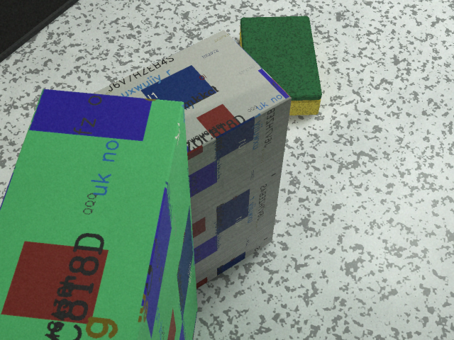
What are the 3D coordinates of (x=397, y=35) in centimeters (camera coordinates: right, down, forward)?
(15.8, -12.5, 61.5)

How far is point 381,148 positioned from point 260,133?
0.206 meters

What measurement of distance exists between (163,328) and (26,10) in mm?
426

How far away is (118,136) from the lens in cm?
26.7

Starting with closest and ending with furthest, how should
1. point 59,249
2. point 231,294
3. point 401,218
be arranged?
point 59,249
point 231,294
point 401,218

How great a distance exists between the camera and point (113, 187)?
253 millimetres

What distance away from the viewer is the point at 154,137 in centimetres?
26.7

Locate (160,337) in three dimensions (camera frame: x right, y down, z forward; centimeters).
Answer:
(-2.8, 7.0, 27.9)

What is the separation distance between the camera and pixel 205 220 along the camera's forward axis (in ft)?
1.312

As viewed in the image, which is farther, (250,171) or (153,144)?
(250,171)

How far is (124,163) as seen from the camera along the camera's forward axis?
260 millimetres

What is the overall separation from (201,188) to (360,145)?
21.4 cm

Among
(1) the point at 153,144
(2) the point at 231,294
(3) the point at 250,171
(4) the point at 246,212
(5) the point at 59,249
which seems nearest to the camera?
(5) the point at 59,249

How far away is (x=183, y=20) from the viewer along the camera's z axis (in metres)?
0.623

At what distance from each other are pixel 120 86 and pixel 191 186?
0.219 ft

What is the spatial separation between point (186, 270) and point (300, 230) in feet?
0.523

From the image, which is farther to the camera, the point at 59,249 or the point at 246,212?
the point at 246,212

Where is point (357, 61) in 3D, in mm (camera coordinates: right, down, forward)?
(117, -97, 596)

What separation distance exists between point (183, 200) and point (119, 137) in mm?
57

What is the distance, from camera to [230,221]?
422 millimetres

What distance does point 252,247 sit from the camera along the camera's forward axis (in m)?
0.475

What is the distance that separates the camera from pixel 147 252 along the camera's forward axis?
238 mm
